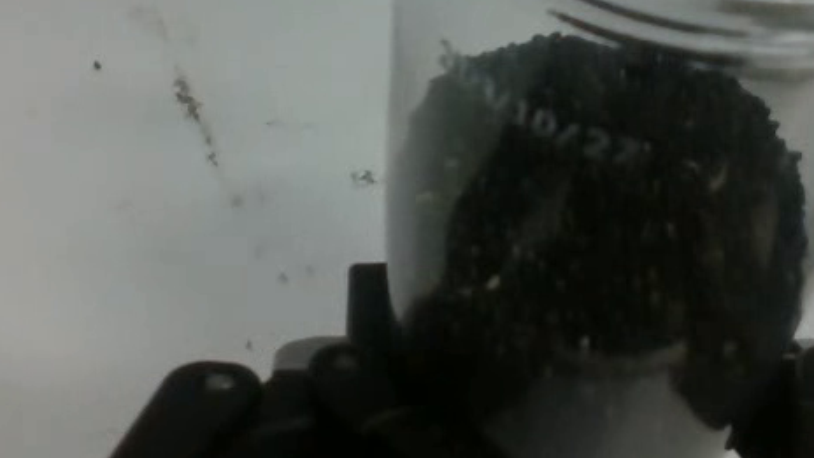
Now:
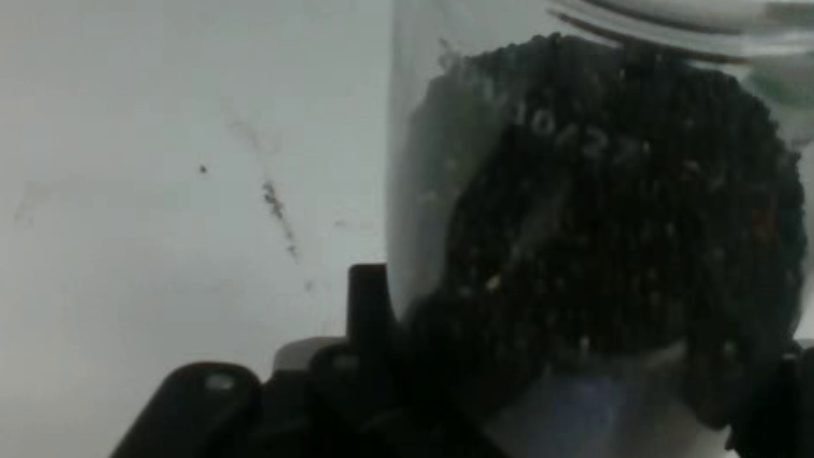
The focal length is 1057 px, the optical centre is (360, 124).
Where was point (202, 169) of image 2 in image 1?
[96, 65]
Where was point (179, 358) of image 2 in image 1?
[70, 301]
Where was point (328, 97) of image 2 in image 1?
out of view
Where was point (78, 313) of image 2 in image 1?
out of view
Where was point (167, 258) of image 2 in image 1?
[52, 176]
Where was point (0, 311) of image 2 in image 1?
out of view
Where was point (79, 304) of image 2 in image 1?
out of view
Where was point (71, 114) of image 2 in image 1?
out of view
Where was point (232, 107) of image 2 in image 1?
out of view
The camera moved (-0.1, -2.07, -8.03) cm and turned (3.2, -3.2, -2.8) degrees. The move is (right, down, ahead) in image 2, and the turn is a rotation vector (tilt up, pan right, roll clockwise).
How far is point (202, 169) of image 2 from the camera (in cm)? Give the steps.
Same point in image 1: (96, 65)
Lens distortion: small
Without the rotation = (96, 65) rotated by (-3.2, 3.2, 2.8) degrees = (160, 113)
Disparity in y = 113 - 169 = -56 px
Pixels from centre = 113 - 124 = -11 px
Depth = (focal length × move down - pixels from centre × move ahead) / disparity = (1057 × (-2.07) - (-11) × (-8.03)) / (-56) = (-2187.99 - 88.33) / (-56) = -2276.32 / (-56) = 40.6 cm
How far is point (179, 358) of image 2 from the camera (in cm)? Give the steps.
Same point in image 1: (70, 301)
Lens distortion: small
Without the rotation = (70, 301) rotated by (-3.2, 3.2, 2.8) degrees = (120, 346)
Disparity in x = 120 - 179 = -59 px
Pixels from centre = 120 - 360 = -240 px
Depth = (focal length × move right - pixels from centre × move ahead) / disparity = (1057 × (-0.1) - (-240) × (-8.03)) / (-59) = (-105.7 - 1927.2) / (-59) = -2032.9 / (-59) = 34.5 cm
